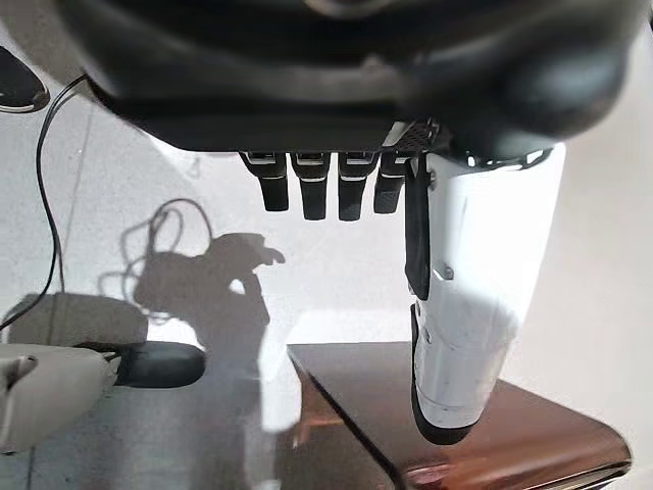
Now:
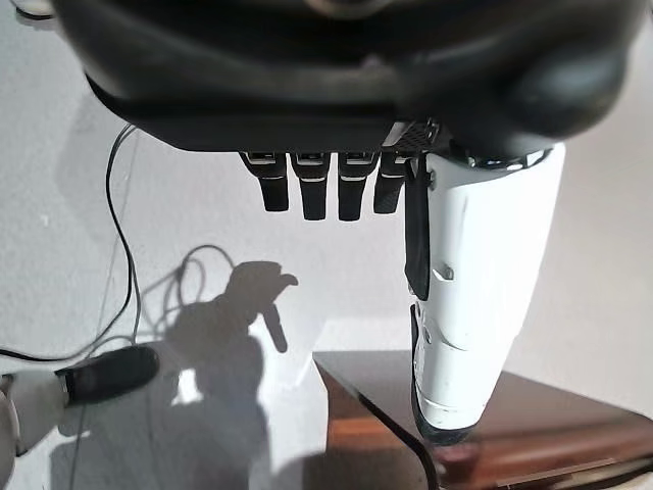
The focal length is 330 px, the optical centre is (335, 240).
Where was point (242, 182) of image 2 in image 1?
hidden
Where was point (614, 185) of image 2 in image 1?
[604, 188]
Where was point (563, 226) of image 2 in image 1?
[552, 228]
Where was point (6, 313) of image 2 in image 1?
out of view
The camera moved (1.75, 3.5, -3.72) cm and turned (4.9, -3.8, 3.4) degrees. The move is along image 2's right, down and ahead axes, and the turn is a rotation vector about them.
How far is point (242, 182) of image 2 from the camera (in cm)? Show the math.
In image 1: hidden, so can't triangulate
Depth: about 55.0 cm
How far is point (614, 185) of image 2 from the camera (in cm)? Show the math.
In image 1: (604, 188)
Lens distortion: small
Without the rotation = (604, 188) rotated by (-4.9, 3.8, -3.4) degrees = (636, 197)
Shift in x = 636 - 614 = 22 px
Pixels from centre = 636 - 335 = 301 px
Depth = (focal length * move right - pixels from centre * move ahead) / shift = (330 * 1.75 - 301 * (-3.72)) / 22 = (577.5 - (-1119.72)) / 22 = 1697.22 / 22 = 77.1 cm
